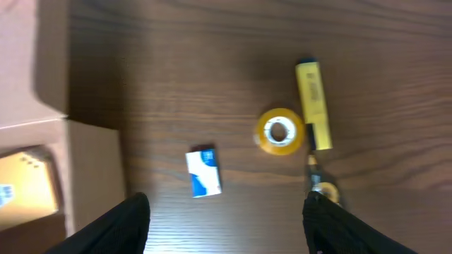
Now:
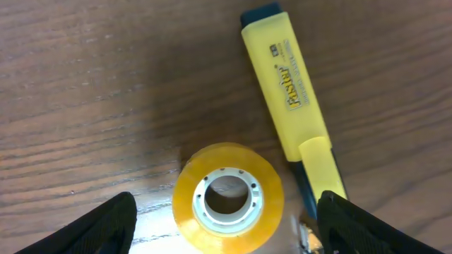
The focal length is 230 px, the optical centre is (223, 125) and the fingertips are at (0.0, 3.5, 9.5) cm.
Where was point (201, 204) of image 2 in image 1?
[267, 133]
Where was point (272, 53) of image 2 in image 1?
[307, 77]
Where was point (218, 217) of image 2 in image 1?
[274, 139]
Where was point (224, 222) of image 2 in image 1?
[277, 141]
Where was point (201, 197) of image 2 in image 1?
[267, 130]
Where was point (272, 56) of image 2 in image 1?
[307, 78]
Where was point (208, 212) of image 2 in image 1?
[270, 137]
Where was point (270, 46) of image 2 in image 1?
[307, 74]
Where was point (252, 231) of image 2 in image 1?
[288, 146]
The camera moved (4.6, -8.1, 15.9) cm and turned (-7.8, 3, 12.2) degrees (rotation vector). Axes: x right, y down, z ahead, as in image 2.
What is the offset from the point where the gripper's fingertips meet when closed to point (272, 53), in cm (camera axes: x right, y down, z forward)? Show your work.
Match in image 1: (307, 77)
Lens distortion: small, but the point shifts too little to triangulate reliably
Estimated depth ≈ 11.5 cm
Right of the camera = (x - centre x) · depth / focal length = (272 - 223) · 11.5 / 230 = 2.5 cm
Down from the camera = (y - centre y) · depth / focal length = (53 - 125) · 11.5 / 230 = -3.6 cm
Offset = (right, down, depth) - fingertips = (2.5, -3.6, 11.5) - (0.0, 3.5, 9.5) = (2.5, -7.1, 2.0) cm
Between the fingers? no
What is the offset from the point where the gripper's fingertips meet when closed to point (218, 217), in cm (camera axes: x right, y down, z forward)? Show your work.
Match in image 1: (274, 139)
Lens distortion: small
Corrected for the turn = (274, 139) rotated by (7.8, -3, -12.2) degrees = (260, 98)
Disparity in y = 98 - 217 = -119 px
Pixels from centre = 98 - 125 = -27 px
Depth = (focal length · move down - pixels from centre · move ahead) / disparity = (230 · (-8.1) - (-27) · 15.9) / (-119) = (-1863 - (-429.3)) / (-119) = -1433.7 / (-119) = 12.0 cm
Right of the camera = (x - centre x) · depth / focal length = (218 - 223) · 12.0 / 230 = -0.3 cm
Down from the camera = (y - centre y) · depth / focal length = (217 - 125) · 12.0 / 230 = 4.8 cm
Offset = (right, down, depth) - fingertips = (-0.3, 4.8, 12.0) - (0.0, 3.5, 9.5) = (-0.3, 1.3, 2.5) cm
Between the fingers? no
